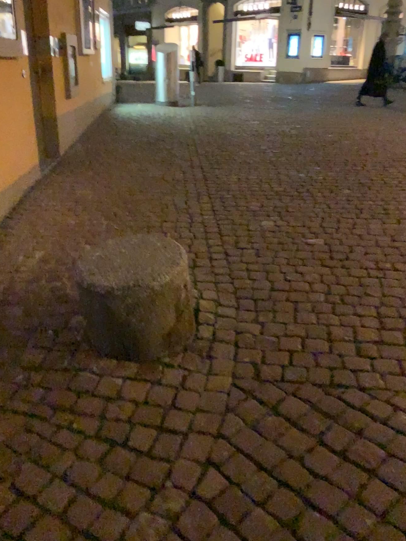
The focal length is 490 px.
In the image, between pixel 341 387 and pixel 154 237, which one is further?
pixel 154 237

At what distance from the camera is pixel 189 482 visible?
1.56 metres

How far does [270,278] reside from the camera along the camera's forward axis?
9.09 feet

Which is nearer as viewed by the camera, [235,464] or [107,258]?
[235,464]

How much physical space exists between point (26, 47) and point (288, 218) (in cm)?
252

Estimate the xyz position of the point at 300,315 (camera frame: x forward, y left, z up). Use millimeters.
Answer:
(2411, -480, -224)

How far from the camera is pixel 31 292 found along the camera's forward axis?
2578mm

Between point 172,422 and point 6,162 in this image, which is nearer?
point 172,422

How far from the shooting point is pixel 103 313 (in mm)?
2008

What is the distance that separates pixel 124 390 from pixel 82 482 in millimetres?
434

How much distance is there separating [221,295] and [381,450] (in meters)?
1.21

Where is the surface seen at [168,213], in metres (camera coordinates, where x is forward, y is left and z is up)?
(3.78, 0.27, 0.44)

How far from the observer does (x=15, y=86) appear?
11.9 feet

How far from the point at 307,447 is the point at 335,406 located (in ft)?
0.79

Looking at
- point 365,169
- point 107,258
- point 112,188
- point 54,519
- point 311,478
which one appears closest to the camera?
point 54,519

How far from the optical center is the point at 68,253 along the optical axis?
3.03 m

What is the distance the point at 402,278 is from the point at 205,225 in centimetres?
143

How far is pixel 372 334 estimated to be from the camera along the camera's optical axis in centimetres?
225

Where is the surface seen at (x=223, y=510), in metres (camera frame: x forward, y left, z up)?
(1.46, -0.06, -0.71)

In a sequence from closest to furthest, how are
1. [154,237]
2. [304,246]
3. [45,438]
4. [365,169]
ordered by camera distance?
[45,438] → [154,237] → [304,246] → [365,169]

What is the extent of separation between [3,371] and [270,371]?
110cm

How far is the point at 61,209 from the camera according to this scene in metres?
3.78

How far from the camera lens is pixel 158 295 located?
1.99m
